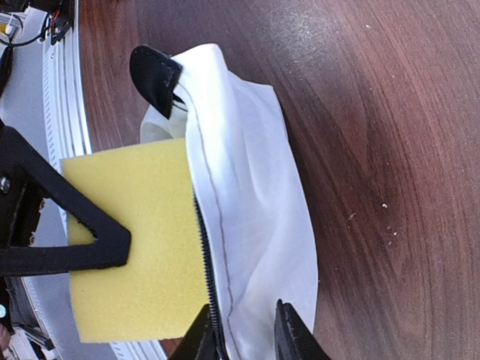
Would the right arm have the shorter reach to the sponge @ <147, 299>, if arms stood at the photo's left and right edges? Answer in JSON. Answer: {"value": "no"}
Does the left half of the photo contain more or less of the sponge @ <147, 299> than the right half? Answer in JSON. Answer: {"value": "more"}
